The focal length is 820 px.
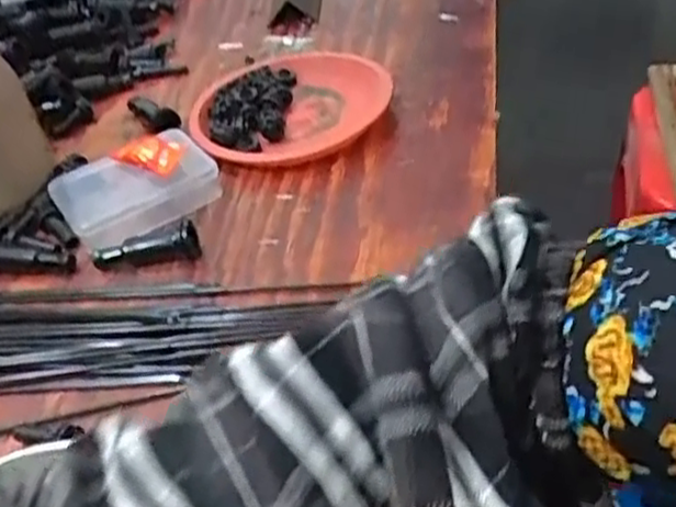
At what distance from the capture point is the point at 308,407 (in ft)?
0.795

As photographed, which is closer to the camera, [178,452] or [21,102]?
[178,452]

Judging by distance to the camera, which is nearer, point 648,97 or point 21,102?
point 21,102

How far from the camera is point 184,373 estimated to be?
0.455m

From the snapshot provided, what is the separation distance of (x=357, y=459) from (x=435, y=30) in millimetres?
547

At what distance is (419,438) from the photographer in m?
0.226

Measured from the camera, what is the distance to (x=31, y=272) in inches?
21.40

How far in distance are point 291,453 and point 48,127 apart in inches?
20.32

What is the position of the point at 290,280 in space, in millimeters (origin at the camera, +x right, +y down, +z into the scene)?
(-29, 17, 508)

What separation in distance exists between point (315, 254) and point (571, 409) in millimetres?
298

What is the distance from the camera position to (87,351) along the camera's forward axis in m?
0.478

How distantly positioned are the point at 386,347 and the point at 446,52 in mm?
487

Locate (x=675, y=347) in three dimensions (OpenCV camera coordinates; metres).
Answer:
(0.088, 0.024, 0.210)

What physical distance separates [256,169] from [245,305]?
148 mm

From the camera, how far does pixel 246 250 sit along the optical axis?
531 mm

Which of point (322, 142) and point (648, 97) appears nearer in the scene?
point (322, 142)

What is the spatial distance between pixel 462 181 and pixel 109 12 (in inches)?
17.32

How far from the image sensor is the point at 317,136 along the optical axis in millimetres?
616

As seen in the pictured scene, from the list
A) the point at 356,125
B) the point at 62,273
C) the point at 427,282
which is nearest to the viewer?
the point at 427,282

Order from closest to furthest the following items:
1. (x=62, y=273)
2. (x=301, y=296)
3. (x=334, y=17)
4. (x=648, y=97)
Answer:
(x=301, y=296)
(x=62, y=273)
(x=334, y=17)
(x=648, y=97)

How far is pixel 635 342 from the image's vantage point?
21.7cm

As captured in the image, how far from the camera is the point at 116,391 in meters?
0.451

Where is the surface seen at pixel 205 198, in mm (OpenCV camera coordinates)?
(-92, -39, 579)
